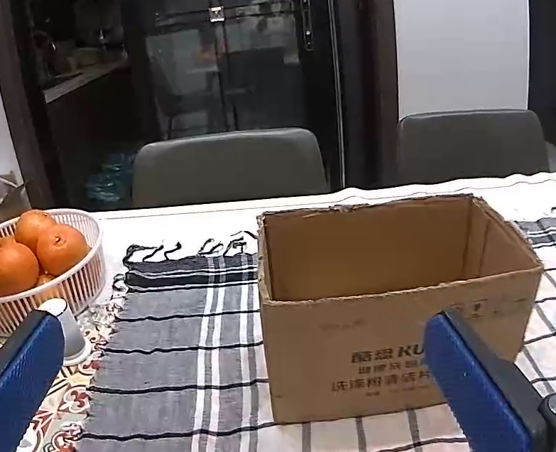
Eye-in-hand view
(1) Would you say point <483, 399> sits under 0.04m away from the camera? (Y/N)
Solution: N.
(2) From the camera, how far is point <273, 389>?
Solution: Roughly 0.352m.
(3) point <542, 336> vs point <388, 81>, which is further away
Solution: Point <388, 81>.
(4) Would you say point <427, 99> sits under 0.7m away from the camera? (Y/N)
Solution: N.
